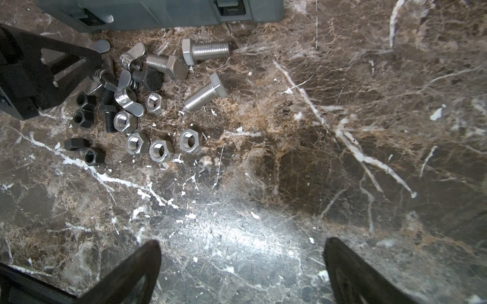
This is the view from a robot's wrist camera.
My fingers reach the silver screw at pixel (215, 90) once I move 2.8 centimeters left, 6.2 centimeters up and 11.7 centimeters forward.
My fingers reach the grey organiser box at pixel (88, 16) once I move 18.8 centimeters left, 13.1 centimeters up and 18.8 centimeters forward.
The remaining forward travel before the fingers are even with the black nut at pixel (76, 144) is 13.7 centimeters.
The approach depth from the fingertips to the silver nut at pixel (161, 151) is about 12.4 centimeters.
The side-to-side move that centers the gripper on the black nut at pixel (76, 144) is 21.5 centimeters left.
The silver nut at pixel (161, 151) is positioned to the gripper's left.
